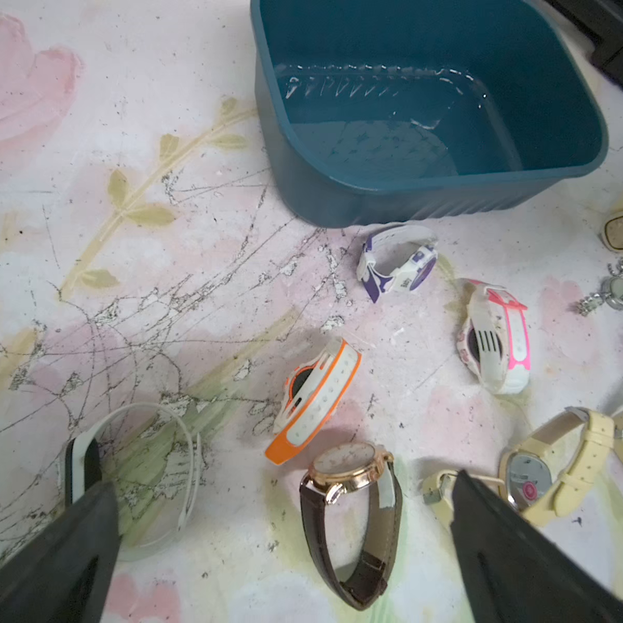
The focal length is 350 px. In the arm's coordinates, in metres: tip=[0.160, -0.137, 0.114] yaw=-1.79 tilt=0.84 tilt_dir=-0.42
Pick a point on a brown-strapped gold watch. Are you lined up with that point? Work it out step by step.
Brown-strapped gold watch: at (346, 474)
Spot straight below the gripper: (244, 471)
Offset right in the picture ≈ 0.046 m
Offset up in the picture ≈ 0.000 m
Picture right, in the arm's axes = (cos(yaw), sin(yaw)) = (cos(-1.79), sin(-1.79)) = (-0.217, -0.976)
Picture up, in the arm's axes = (-sin(yaw), cos(yaw)) = (0.976, -0.217)
Move = offset right × picture right + offset up × picture up = 0.046 × (-0.217, -0.976) + 0.000 × (0.976, -0.217) = (-0.010, -0.045) m
New position = tip + move = (0.160, -0.137) + (-0.010, -0.045) = (0.150, -0.182) m
Distance to move = √((-0.010)² + (-0.045)²) = 0.046 m
Lined up (within 0.02 m)? 0.046 ≥ 0.02, so no
